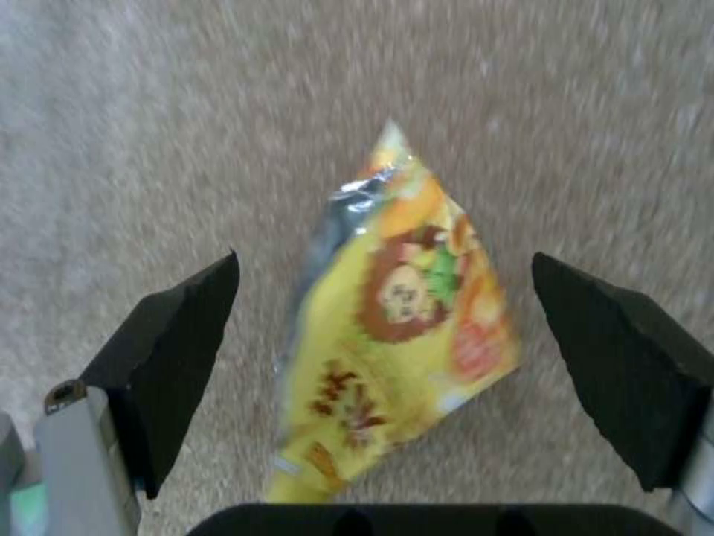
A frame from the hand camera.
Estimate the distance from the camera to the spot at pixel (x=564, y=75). 17.2 centimeters.
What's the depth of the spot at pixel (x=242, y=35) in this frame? 22.8 centimeters.
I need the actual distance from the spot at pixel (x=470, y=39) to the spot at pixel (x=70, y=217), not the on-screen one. 27.3 centimeters.
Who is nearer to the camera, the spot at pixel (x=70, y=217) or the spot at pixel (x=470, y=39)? The spot at pixel (x=470, y=39).
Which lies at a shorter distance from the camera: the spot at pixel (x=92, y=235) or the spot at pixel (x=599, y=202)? The spot at pixel (x=599, y=202).
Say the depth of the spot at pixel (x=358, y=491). 16.7 centimeters.
